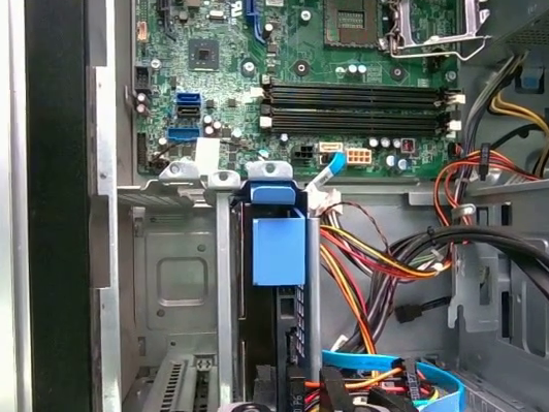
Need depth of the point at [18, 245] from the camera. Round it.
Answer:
29 cm
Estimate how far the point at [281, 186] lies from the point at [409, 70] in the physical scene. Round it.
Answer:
21 cm
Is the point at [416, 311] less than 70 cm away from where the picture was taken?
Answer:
yes
